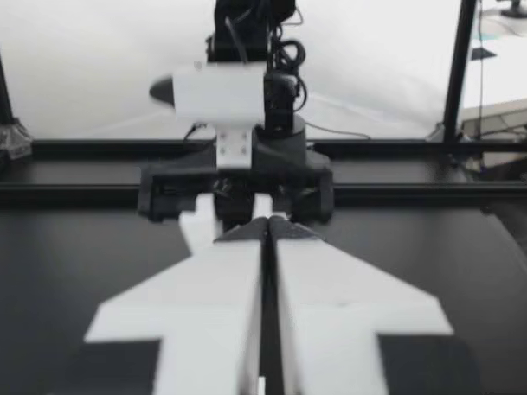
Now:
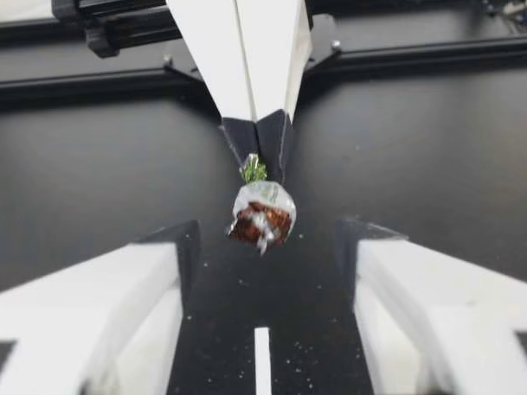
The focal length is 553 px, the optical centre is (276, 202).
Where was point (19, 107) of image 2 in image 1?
[76, 207]
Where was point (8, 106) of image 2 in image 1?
[67, 205]
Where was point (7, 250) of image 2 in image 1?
[66, 311]
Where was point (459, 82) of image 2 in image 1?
[426, 214]
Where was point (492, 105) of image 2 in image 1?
[451, 232]
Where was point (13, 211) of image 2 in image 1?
[71, 283]
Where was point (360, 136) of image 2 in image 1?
[347, 247]
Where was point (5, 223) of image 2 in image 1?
[65, 292]
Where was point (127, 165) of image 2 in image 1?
[163, 256]
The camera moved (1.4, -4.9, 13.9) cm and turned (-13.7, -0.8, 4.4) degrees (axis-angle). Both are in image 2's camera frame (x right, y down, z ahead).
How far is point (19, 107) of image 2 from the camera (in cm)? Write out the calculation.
Match in image 1: (76, 207)
Lens distortion: small
With the camera's turn undone = (76, 207) rotated by (13.7, 0.8, -4.4) degrees = (76, 89)
Parallax in x = 76 - 19 = 57 px
Pixels from centre = 76 - 276 = -200 px
Depth = (focal length * move right - pixels from centre * move ahead) / parallax = (553 * 1.4 - (-200) * 13.9) / 57 = (774.2 - (-2780)) / 57 = 3554.2 / 57 = 62.4 cm
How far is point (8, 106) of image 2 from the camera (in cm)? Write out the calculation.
Match in image 1: (67, 205)
Lens distortion: small
With the camera's turn undone = (67, 205) rotated by (13.7, 0.8, -4.4) degrees = (67, 87)
Parallax in x = 67 - 8 = 59 px
Pixels from centre = 67 - 276 = -209 px
Depth = (focal length * move right - pixels from centre * move ahead) / parallax = (553 * 1.4 - (-209) * 13.9) / 59 = (774.2 - (-2905.1)) / 59 = 3679.3 / 59 = 62.4 cm
